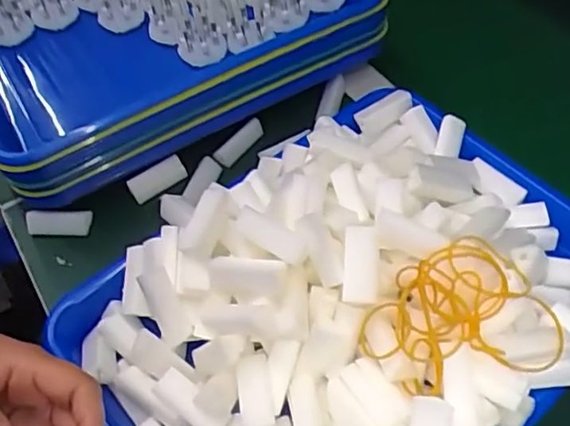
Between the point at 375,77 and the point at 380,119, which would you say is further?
the point at 375,77

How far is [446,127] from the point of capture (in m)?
0.45

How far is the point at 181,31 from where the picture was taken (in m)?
0.48

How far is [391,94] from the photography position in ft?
1.53

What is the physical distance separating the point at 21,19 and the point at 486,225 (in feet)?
1.33

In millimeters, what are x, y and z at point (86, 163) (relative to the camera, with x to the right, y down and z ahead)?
(-143, -36, 431)

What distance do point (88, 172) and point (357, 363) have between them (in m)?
0.24

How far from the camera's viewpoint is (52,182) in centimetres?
42.9

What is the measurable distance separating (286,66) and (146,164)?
0.435 ft

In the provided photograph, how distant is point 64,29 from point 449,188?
352 millimetres

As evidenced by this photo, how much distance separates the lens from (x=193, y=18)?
0.48 m

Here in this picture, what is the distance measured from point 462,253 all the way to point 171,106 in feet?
0.74

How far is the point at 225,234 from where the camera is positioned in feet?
1.26

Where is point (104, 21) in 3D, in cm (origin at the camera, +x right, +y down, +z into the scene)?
(-15.5, -16.5, 51.5)

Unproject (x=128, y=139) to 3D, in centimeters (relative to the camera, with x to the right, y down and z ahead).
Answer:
(-11.3, -5.3, 43.3)

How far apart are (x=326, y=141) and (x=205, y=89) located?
9.7cm

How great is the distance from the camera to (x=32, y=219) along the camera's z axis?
0.46m

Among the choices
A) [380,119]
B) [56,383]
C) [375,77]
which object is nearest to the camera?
[56,383]

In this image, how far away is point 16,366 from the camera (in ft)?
0.98

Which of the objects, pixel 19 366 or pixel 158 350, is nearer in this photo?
pixel 19 366

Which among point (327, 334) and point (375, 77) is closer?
point (327, 334)

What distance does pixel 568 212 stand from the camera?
0.42 meters

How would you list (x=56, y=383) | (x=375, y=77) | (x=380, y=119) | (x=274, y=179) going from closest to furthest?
(x=56, y=383) → (x=274, y=179) → (x=380, y=119) → (x=375, y=77)
